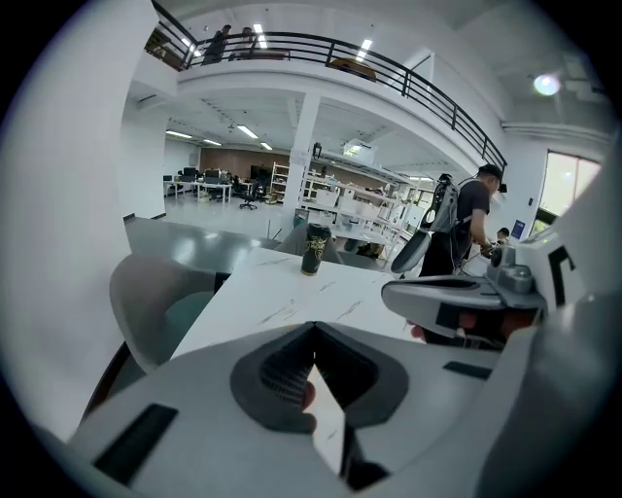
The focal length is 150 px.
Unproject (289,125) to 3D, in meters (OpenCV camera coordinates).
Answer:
(-0.605, -3.380, 3.291)

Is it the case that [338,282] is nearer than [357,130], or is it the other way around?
[338,282]

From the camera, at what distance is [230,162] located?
193.43 inches

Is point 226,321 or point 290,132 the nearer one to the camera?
point 226,321

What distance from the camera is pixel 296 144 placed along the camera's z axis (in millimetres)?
1784

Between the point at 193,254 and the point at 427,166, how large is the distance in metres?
5.62

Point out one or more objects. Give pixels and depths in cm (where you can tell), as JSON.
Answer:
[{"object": "backpack", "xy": [444, 205]}, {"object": "cup", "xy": [315, 250], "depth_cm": 49.9}]

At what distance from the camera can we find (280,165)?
501.9 centimetres

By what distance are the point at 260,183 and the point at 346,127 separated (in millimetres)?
3785

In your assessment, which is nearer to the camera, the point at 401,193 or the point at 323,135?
the point at 401,193

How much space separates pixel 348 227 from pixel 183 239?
9.652 ft

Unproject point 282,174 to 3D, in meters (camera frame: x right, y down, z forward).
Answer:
(-1.094, -2.832, 5.136)

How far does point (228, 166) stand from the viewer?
16.285 ft

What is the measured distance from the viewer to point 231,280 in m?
0.43

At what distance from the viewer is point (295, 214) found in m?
2.15

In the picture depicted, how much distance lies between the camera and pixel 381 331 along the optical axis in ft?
1.24

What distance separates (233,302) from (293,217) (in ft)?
6.42

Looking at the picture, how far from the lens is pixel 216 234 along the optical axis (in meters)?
2.43
